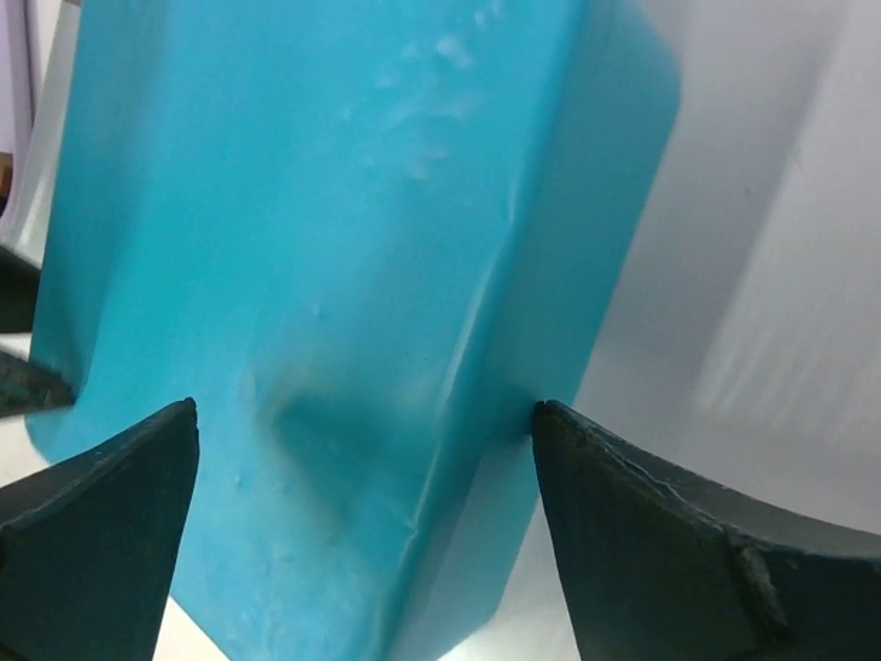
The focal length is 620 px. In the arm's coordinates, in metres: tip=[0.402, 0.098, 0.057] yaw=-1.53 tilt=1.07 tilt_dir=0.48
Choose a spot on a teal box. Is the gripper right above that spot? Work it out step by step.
Teal box: pixel (357, 171)
Where the gripper would land: (362, 412)
Error right in the picture ≈ 0.011 m
Error up in the picture ≈ 0.053 m
Picture right, in the arm's axes = (cos(yaw), sin(yaw)) = (cos(-1.53), sin(-1.53)) = (0.041, -0.999)
Picture up, in the arm's axes = (-sin(yaw), cos(yaw)) = (0.999, 0.041)
Move = error right × picture right + error up × picture up = 0.011 × (0.041, -0.999) + 0.053 × (0.999, 0.041) = (0.053, -0.009) m
Target = tip + move = (0.402, 0.098) + (0.053, -0.009) = (0.455, 0.089) m
Length of the move = √(0.053² + (-0.009)²) = 0.054 m
Lined up (within 0.02 m)? 0.054 ≥ 0.02, so no
